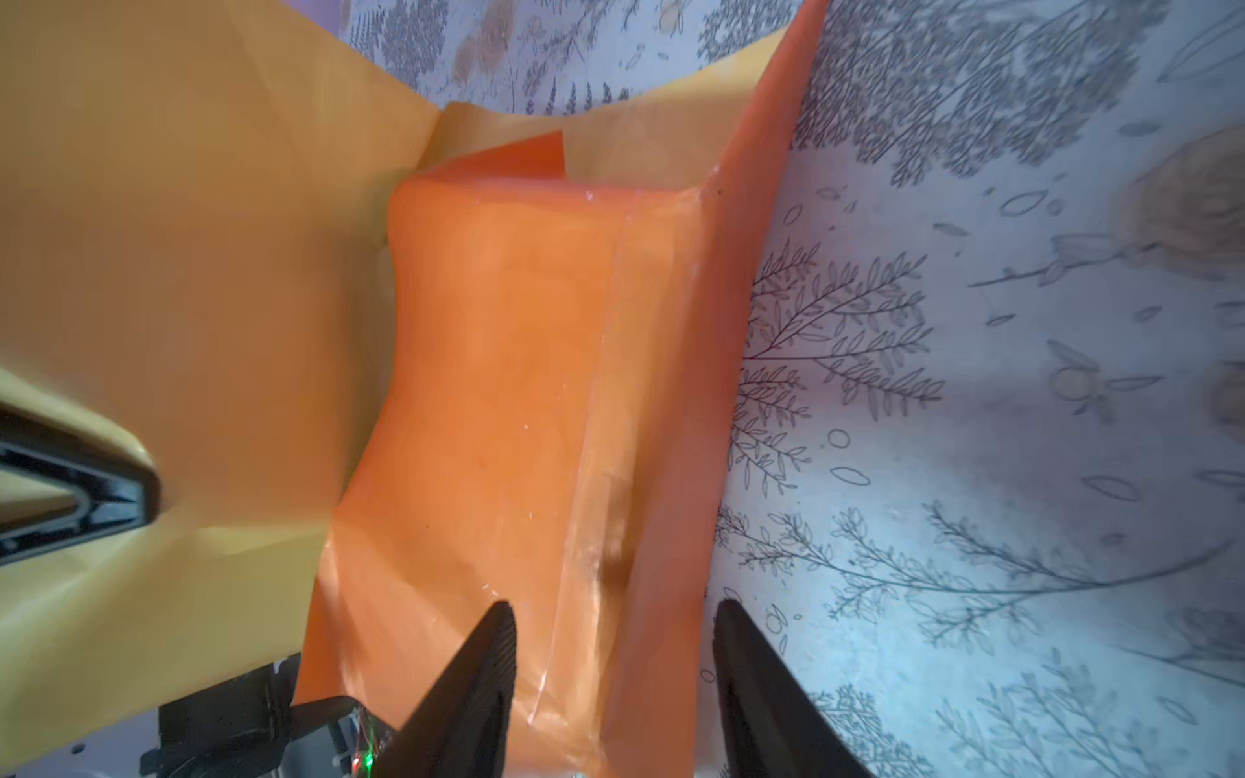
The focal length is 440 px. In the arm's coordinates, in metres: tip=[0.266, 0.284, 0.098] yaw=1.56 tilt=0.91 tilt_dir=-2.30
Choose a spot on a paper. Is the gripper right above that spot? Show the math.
Paper: pixel (513, 377)
Going straight down, the gripper lands at: (776, 544)
Gap right in the image ~ -0.044 m
Gap up in the image ~ 0.054 m
Image right, in the arm's axes = (cos(yaw), sin(yaw)) = (cos(1.56), sin(1.56)) = (0.011, 1.000)
Image up, in the arm's axes = (-sin(yaw), cos(yaw)) = (-1.000, 0.011)
Move = gap right * image right + gap up * image up = -0.044 * (0.011, 1.000) + 0.054 * (-1.000, 0.011) = (-0.054, -0.043) m
Goal = tip + move = (0.266, 0.284) + (-0.054, -0.043) = (0.212, 0.241) m
Distance to move = sqrt((-0.054)**2 + (-0.043)**2) = 0.069 m
Lined up (within 0.02 m)? 0.069 >= 0.02, so no
